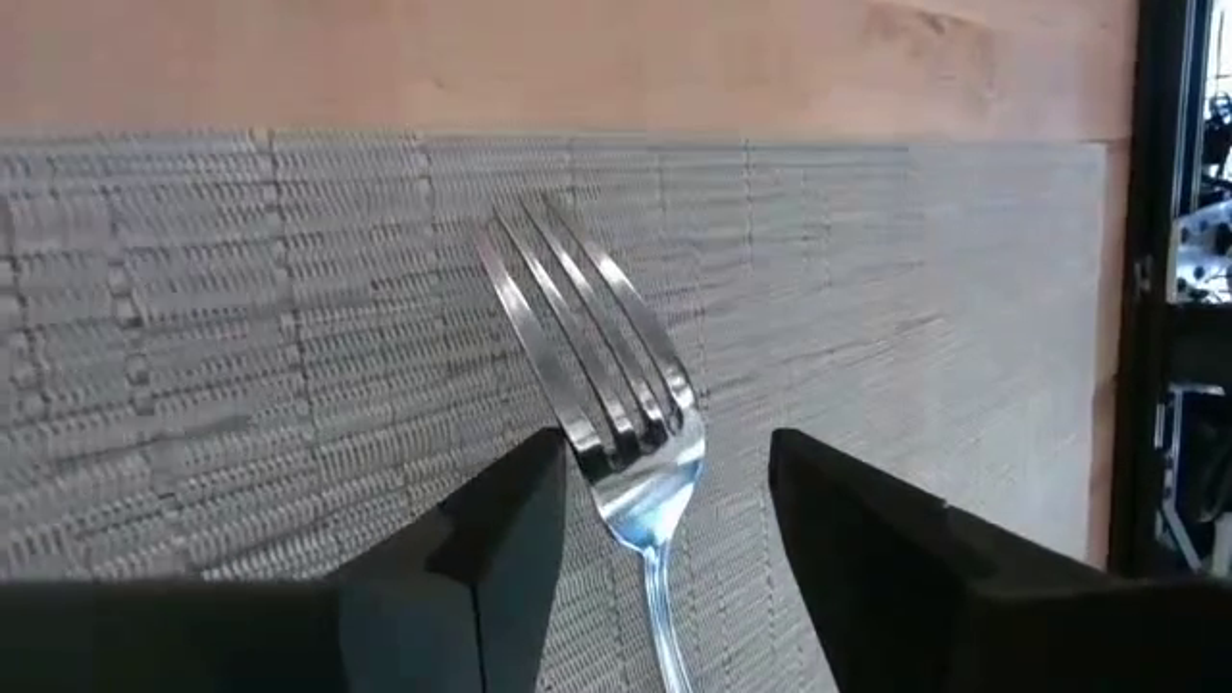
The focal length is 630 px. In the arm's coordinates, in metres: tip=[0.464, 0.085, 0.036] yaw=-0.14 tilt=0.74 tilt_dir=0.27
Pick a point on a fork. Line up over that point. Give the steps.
Fork: pixel (640, 470)
Spot straight below the gripper: (671, 459)
Offset right in the image ~ -0.006 m
Offset up in the image ~ -0.001 m
Image right, in the arm's axes = (cos(yaw), sin(yaw)) = (cos(-0.14), sin(-0.14)) = (0.990, -0.140)
Image up, in the arm's axes = (-sin(yaw), cos(yaw)) = (0.140, 0.990)
Move = offset right * image right + offset up * image up = -0.006 * (0.990, -0.140) + (-0.001) * (0.140, 0.990) = (-0.006, 0.000) m
Target = tip + move = (0.464, 0.085) + (-0.006, 0.000) = (0.458, 0.085) m
Distance to move = sqrt((-0.006)**2 + 0.000**2) = 0.006 m
Lined up to begin with (within 0.02 m)? 0.006 < 0.02, so yes
